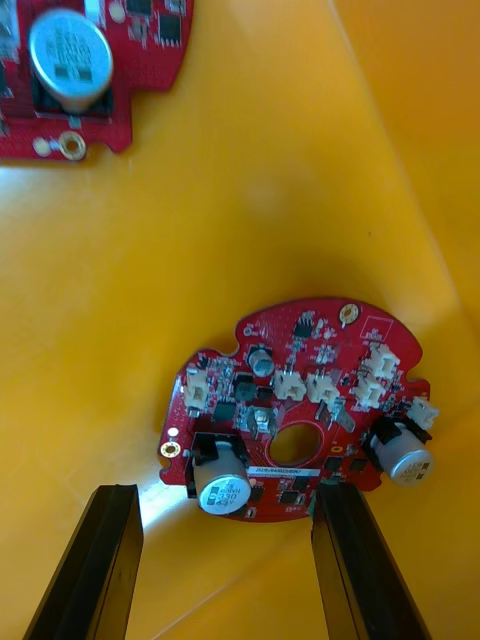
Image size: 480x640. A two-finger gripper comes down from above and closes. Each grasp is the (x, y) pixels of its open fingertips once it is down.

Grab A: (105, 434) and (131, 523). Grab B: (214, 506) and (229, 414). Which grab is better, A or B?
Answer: B

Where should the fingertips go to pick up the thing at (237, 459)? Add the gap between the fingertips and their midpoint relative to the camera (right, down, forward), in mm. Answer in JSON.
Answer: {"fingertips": [[179, 496], [258, 431]], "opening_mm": 34, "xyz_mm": [-4, 49, 124]}

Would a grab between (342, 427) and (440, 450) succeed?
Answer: Yes

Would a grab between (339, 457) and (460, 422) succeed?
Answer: Yes

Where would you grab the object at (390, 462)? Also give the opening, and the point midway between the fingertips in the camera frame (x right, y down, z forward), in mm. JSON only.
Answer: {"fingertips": [[343, 436], [441, 442]], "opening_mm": 42, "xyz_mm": [57, 45, 137]}

